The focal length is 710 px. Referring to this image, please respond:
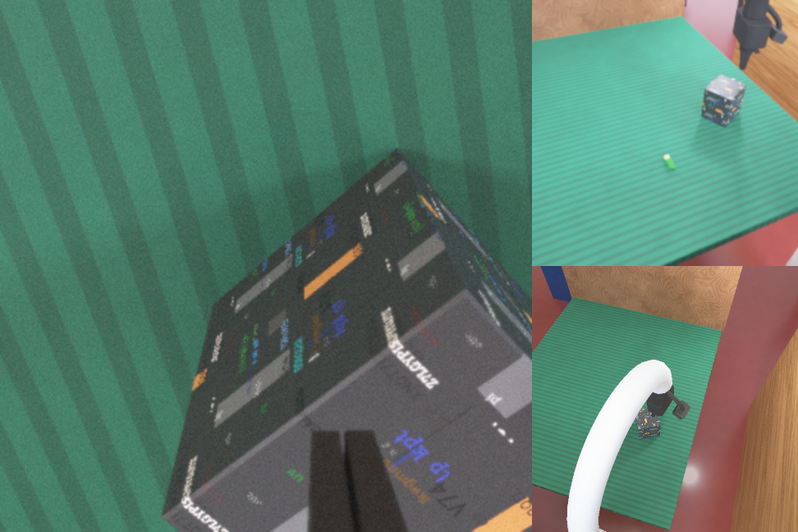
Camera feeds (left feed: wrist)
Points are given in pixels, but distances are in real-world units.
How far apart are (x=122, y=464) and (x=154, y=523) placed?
0.030 metres

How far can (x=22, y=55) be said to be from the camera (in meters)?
0.202

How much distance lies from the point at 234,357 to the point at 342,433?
0.053 metres

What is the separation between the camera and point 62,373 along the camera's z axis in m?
0.245

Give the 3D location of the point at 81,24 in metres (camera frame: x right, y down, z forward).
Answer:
(-0.051, -0.067, 0.198)

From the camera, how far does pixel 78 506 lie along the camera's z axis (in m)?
0.269

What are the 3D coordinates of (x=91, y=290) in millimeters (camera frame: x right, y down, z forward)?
(-57, 8, 232)

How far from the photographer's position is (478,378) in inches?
5.01

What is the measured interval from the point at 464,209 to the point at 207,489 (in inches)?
4.73

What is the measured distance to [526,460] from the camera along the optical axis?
0.134 m

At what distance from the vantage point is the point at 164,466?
260 mm

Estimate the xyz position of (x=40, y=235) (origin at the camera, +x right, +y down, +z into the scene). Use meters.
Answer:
(-0.071, -0.010, 0.224)

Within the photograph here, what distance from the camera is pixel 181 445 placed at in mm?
164

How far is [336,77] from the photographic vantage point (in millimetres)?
200

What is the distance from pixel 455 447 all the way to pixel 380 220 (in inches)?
2.41

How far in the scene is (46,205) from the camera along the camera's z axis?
0.723 ft
